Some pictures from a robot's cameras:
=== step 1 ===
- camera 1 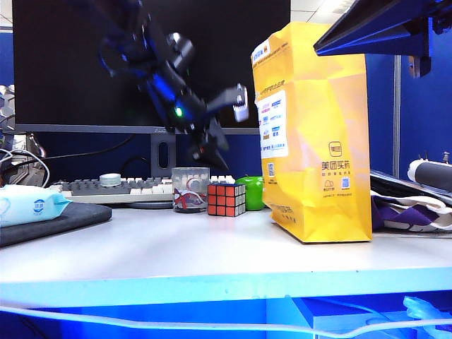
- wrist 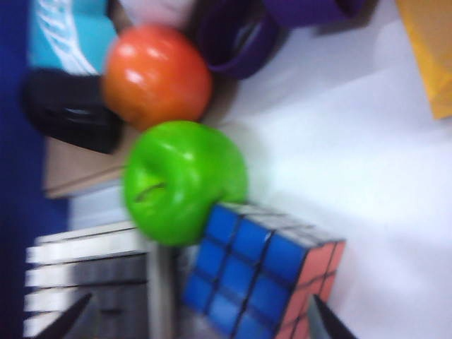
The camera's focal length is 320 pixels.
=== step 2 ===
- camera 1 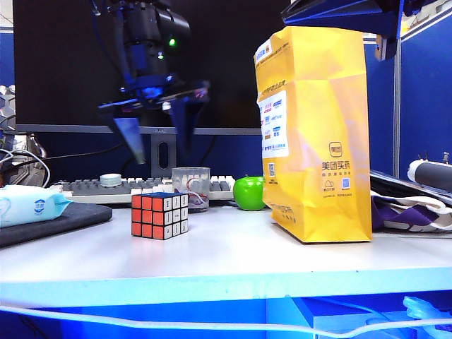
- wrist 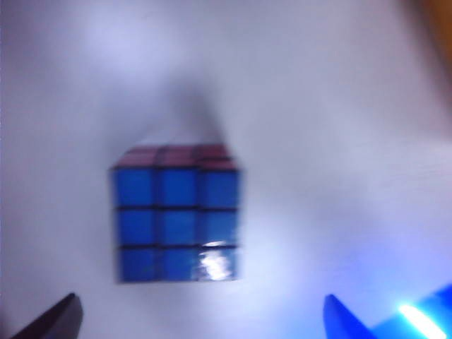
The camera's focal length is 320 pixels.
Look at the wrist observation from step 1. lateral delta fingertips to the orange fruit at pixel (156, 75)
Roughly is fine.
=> 0.04 m to the left
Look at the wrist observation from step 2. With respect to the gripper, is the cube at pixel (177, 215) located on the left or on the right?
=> left
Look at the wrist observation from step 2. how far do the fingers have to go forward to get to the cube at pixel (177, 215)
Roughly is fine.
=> about 0.06 m
